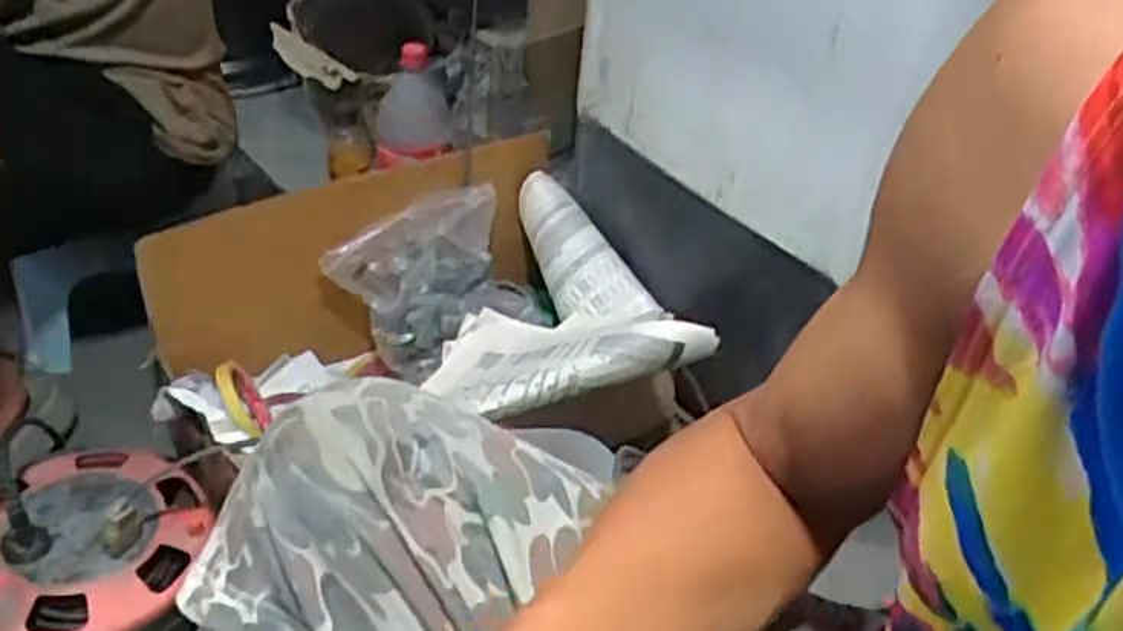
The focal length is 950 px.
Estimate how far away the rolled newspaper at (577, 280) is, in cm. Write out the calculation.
Edges: (548, 173), (436, 395)
Real size: about 25.0 cm
Size in the image = sqrt((548 - 436)^2 + (395 - 173)^2) = 249 px
Distance = focal length * real size / size in the image = 950 * 25.0 / 249 = 95.4 cm
